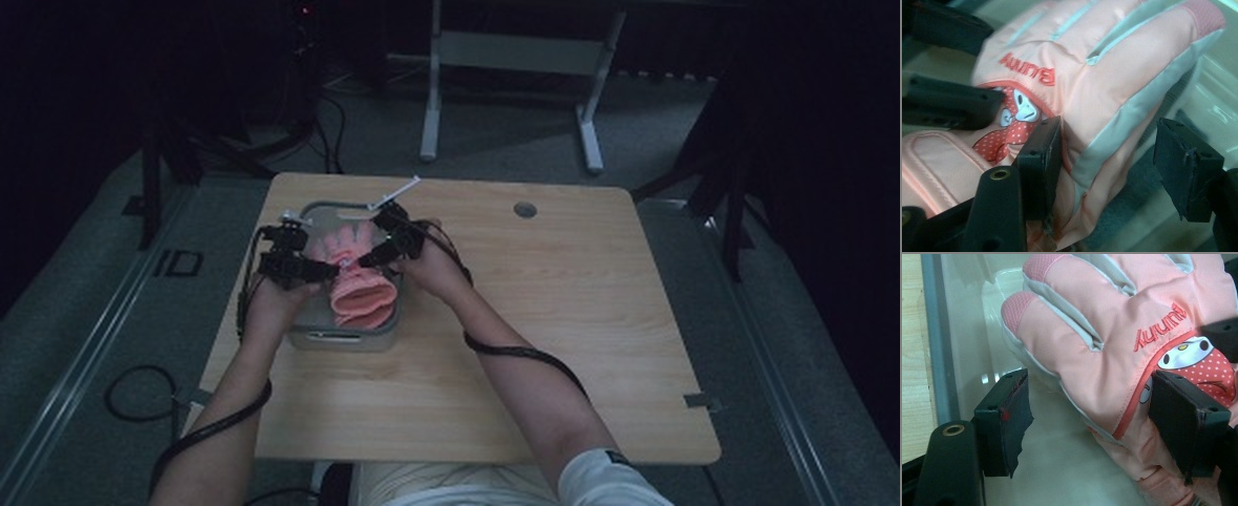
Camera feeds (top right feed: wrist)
proximity winner the glove at column 1090, row 79 vs pixel column 1200, row 236:
the glove at column 1090, row 79
proximity winner pixel column 1117, row 209 vs pixel column 1082, row 137:
pixel column 1082, row 137
proximity winner pixel column 1054, row 44 vs pixel column 952, row 60:
pixel column 1054, row 44
pixel column 1065, row 12 distance to camera:
99 mm
pixel column 1092, row 188 depth from viewpoint:
95 mm
Euclidean distance the glove at column 1090, row 79 to pixel column 1054, row 44:
23 mm
